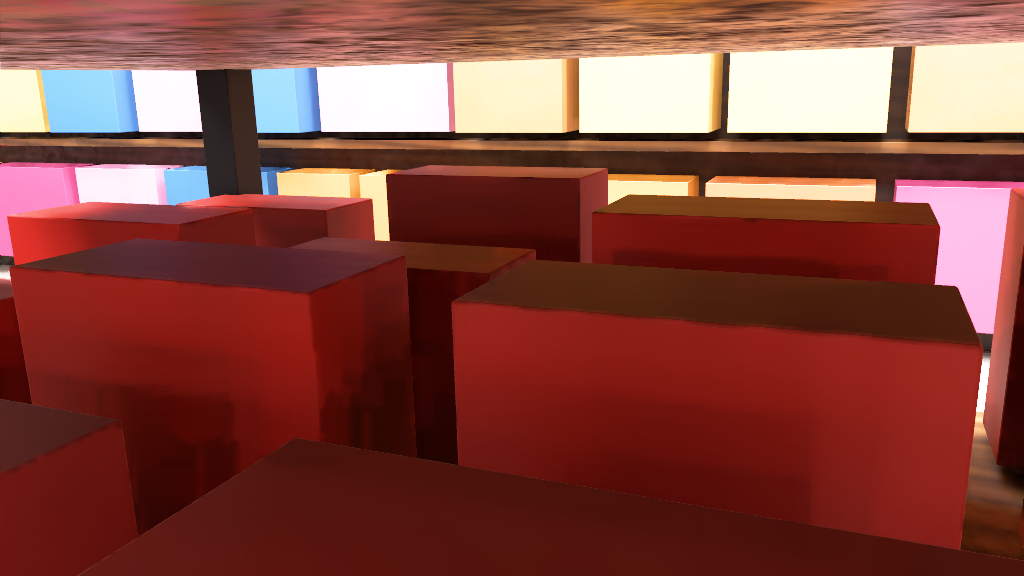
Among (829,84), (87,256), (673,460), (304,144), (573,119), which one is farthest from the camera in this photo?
(304,144)

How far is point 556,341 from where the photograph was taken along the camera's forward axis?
0.373 meters

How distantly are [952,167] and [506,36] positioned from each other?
2141 millimetres

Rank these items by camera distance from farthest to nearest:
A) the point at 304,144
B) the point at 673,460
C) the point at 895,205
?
the point at 304,144
the point at 895,205
the point at 673,460

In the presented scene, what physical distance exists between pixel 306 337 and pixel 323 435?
0.055 m

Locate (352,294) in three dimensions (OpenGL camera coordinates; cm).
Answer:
(-8.8, -0.4, -45.7)

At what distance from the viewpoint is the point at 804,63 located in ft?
7.000

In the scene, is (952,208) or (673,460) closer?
(673,460)

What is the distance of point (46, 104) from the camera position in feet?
10.514

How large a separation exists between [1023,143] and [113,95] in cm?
294.1

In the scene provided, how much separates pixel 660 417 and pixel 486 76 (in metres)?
2.212

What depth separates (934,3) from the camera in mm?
318

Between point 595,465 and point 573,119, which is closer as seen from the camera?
point 595,465

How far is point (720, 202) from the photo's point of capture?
0.615 metres

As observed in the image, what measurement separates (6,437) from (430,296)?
0.371 meters

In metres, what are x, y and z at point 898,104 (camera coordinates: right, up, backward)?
(1.049, 0.498, -2.256)

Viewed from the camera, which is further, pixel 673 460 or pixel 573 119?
pixel 573 119

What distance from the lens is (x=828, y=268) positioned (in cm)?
53.1

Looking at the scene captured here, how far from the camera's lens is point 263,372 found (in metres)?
0.444

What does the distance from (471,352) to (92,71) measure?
10.507 feet

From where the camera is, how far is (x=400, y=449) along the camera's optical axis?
51.9cm

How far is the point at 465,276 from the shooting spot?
0.634 meters

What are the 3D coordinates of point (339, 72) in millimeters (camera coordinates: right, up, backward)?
(-564, 704, -2716)
